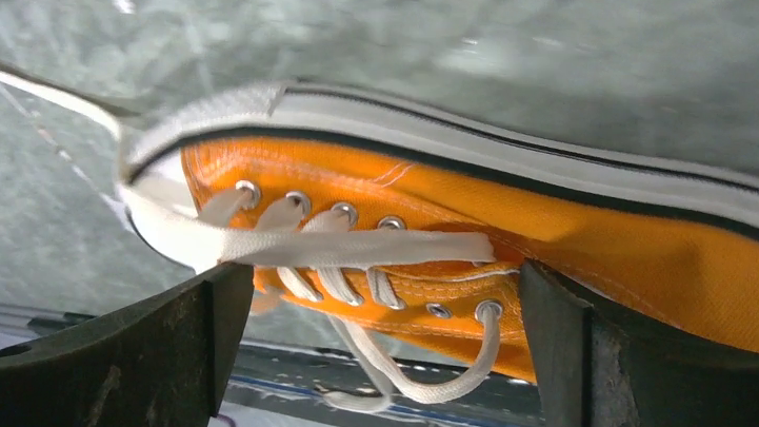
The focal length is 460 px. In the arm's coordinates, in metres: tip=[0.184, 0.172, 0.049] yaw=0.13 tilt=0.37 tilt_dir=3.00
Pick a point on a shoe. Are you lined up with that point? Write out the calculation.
Shoe: pixel (385, 202)
Spot straight below the gripper: (384, 269)
Offset right in the picture ≈ -0.001 m
Offset up in the picture ≈ 0.024 m
Picture right, in the arm's axes = (cos(yaw), sin(yaw)) = (cos(0.13), sin(0.13)) = (0.992, 0.130)
Picture up, in the arm's axes = (-sin(yaw), cos(yaw)) = (-0.130, 0.992)
Move = offset right · picture right + offset up · picture up = -0.001 · (0.992, 0.130) + 0.024 · (-0.130, 0.992) = (-0.004, 0.024) m
New position = tip + move = (0.184, 0.172) + (-0.004, 0.024) = (0.180, 0.196) m
Distance to move = √((-0.004)² + 0.024²) = 0.024 m
Lined up (within 0.02 m)? 0.024 ≥ 0.02, so no
